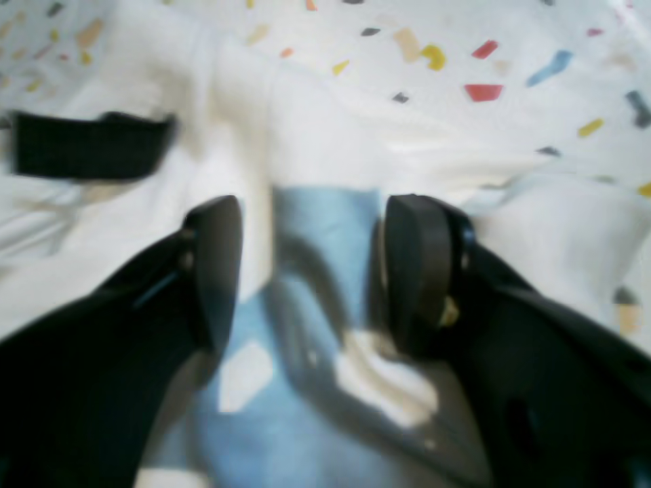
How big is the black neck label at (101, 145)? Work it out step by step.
Physical size ≈ 6.6 cm
Edge pixels: (12, 145), (168, 146)
Apparent size = √((168 - 12)² + (146 - 145)²) = 156 px
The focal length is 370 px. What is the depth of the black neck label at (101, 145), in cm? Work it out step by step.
Depth = focal length · physical size / apparent size = 370 · 6.6 / 156 = 15.7 cm
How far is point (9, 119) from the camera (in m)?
0.191
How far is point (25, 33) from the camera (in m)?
0.200
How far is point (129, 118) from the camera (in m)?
0.163
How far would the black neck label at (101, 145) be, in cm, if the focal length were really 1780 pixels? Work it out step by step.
Depth = focal length · physical size / apparent size = 1780 · 6.6 / 156 = 75.3 cm
